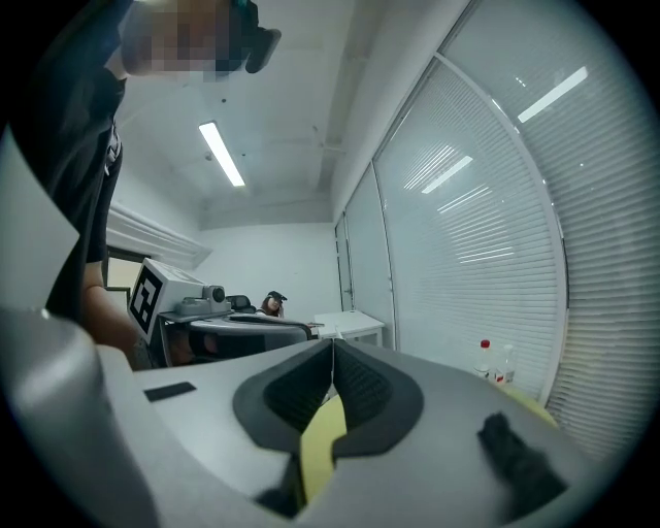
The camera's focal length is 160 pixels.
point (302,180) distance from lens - 3.23 m
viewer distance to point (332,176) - 3.20 m
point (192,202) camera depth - 2.54 m
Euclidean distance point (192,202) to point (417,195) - 4.00 m
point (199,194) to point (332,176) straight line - 3.04 m
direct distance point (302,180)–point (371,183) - 2.27 m
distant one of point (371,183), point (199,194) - point (199,194)
